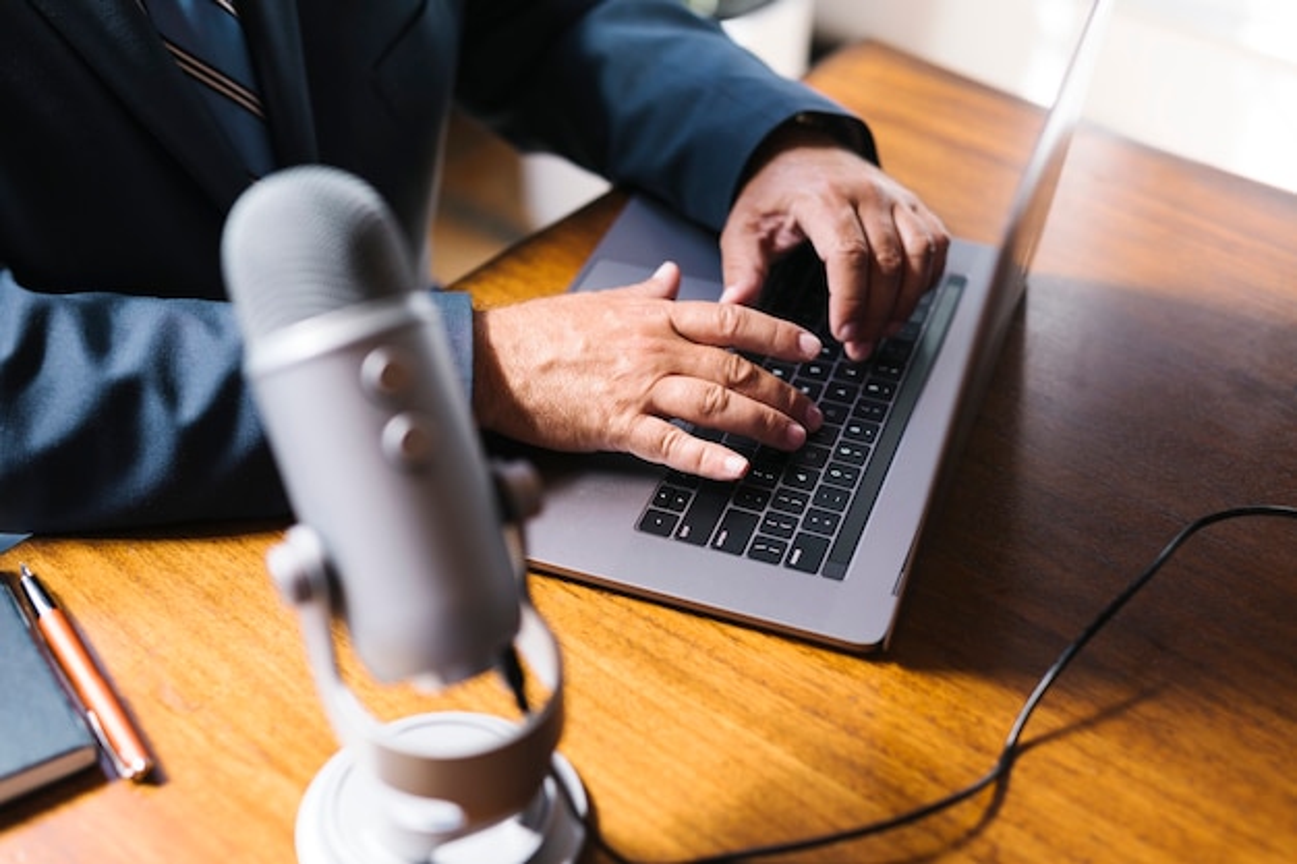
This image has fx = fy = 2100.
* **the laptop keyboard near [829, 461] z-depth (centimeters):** 116.9
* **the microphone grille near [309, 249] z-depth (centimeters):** 80.3
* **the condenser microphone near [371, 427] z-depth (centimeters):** 80.6
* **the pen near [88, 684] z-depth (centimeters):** 101.8
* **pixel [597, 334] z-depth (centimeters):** 119.3
